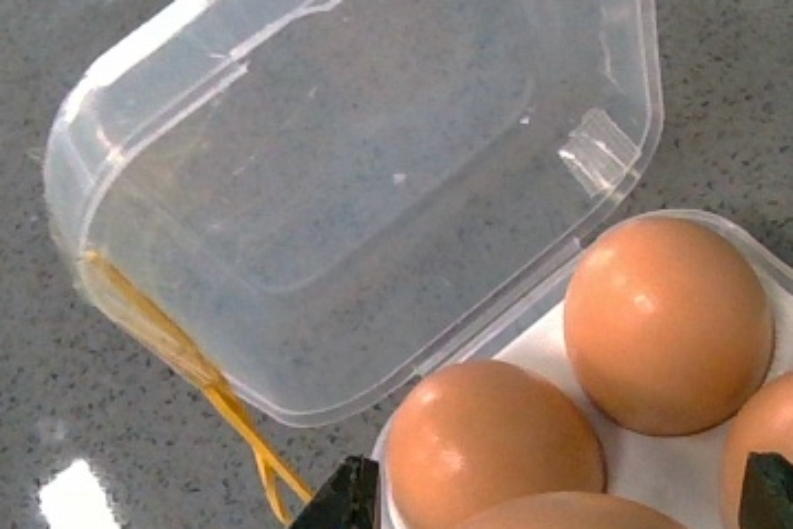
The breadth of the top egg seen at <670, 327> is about 41mm.
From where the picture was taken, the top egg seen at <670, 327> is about 167mm away.
